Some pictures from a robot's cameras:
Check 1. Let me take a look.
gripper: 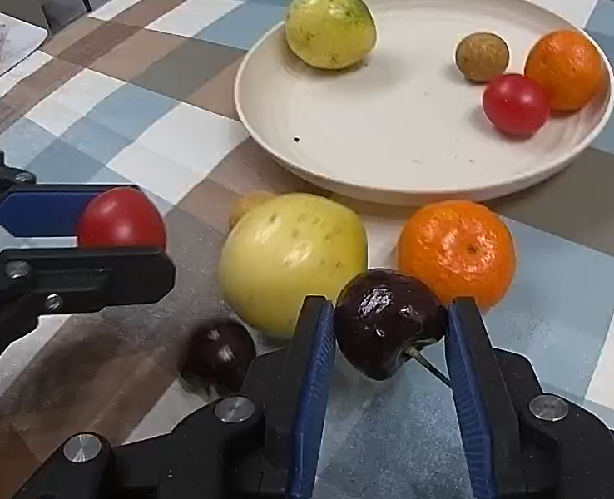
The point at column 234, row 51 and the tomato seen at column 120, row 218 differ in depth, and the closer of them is the tomato seen at column 120, row 218.
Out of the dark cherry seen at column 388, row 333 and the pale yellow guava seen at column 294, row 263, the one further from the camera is the pale yellow guava.
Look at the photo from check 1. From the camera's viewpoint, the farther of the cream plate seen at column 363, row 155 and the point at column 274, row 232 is the cream plate seen at column 363, row 155.
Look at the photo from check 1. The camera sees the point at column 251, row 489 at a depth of 71 millimetres.
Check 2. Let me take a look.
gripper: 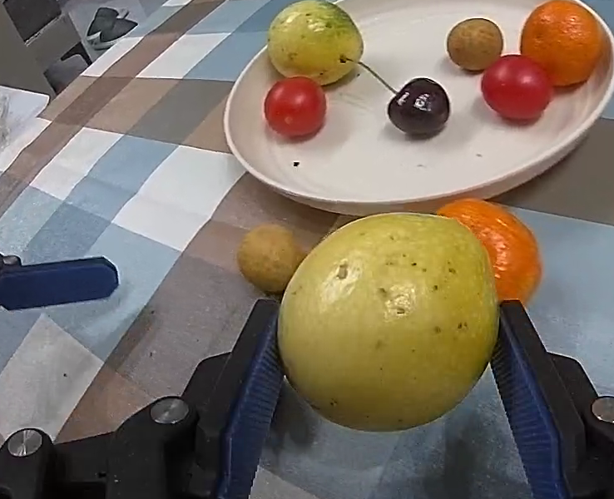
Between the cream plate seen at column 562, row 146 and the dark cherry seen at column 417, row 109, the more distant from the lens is the dark cherry.
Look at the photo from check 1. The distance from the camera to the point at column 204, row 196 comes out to 245 millimetres.
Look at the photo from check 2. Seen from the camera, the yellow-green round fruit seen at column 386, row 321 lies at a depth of 96 millimetres.
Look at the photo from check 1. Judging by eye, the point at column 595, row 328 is 158 millimetres from the camera.
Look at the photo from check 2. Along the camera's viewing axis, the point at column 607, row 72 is 181 millimetres out.
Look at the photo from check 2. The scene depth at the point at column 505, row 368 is 98 millimetres.
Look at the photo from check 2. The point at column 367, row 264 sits 103 millimetres from the camera.
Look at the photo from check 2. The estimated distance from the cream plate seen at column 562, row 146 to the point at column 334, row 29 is 135 millimetres.
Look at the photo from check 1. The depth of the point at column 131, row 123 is 300 millimetres.
